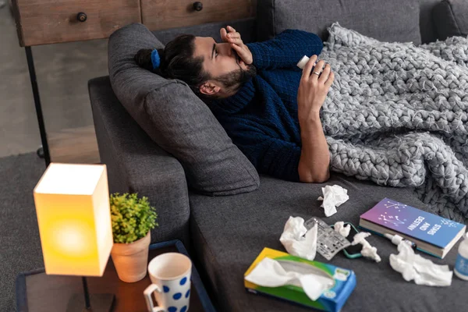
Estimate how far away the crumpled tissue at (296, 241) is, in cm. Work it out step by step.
Edge pixels: (298, 216), (298, 256)
Real span ~ 10.1 cm
Apparent span = 256 - 216 = 40 px
Focal length ~ 510 px
Distance from the camera = focal length * real span / apparent span = 510 * 10.1 / 40 = 128.8 cm
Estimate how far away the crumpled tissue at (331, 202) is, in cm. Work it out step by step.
Edge pixels: (329, 185), (329, 216)
Real span ~ 9.2 cm
Apparent span = 216 - 185 = 31 px
Distance from the camera = focal length * real span / apparent span = 510 * 9.2 / 31 = 151.4 cm
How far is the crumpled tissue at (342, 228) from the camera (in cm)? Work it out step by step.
Edge pixels: (333, 224), (349, 232)
Real span ~ 4.7 cm
Apparent span = sqrt((349 - 333)**2 + (232 - 224)**2) = 18 px
Distance from the camera = focal length * real span / apparent span = 510 * 4.7 / 18 = 133.2 cm
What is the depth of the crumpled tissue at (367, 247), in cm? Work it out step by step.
Edge pixels: (363, 231), (376, 262)
Real span ~ 8.1 cm
Apparent span = sqrt((376 - 363)**2 + (262 - 231)**2) = 34 px
Distance from the camera = focal length * real span / apparent span = 510 * 8.1 / 34 = 121.5 cm
